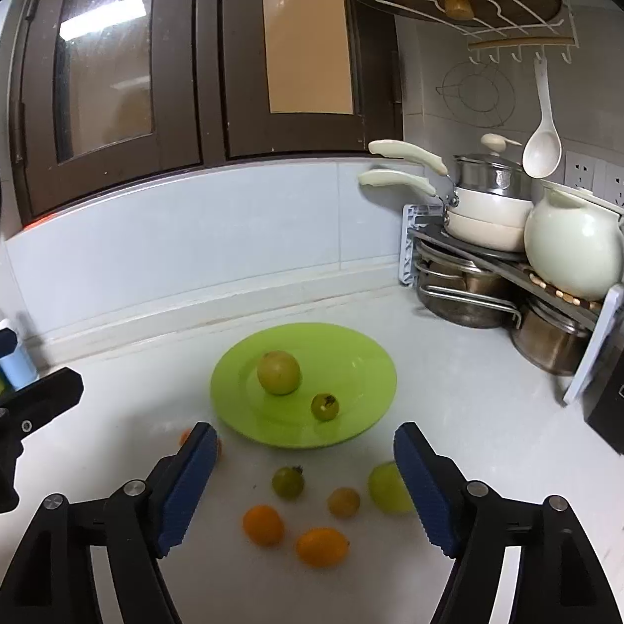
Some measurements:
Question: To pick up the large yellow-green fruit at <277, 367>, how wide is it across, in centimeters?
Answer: Looks like 5cm.

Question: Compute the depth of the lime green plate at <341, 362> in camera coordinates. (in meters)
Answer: Looks like 0.40m.

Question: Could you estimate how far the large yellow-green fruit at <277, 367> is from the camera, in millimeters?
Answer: Around 332mm.

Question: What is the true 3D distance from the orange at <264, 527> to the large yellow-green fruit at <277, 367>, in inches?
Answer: 7in

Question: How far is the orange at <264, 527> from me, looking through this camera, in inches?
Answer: Roughly 8in from the viewpoint.

